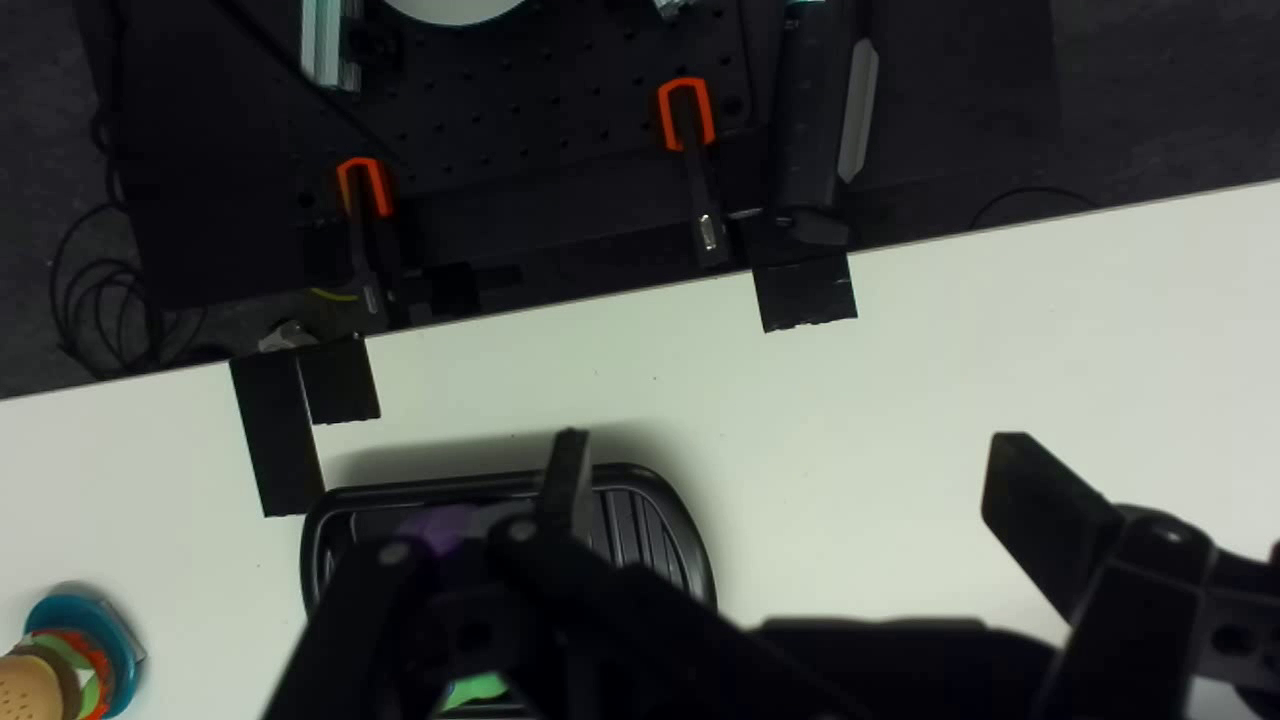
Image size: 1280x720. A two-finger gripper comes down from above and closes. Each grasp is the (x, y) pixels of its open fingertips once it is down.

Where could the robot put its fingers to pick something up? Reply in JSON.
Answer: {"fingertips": [[645, 528], [707, 485]]}

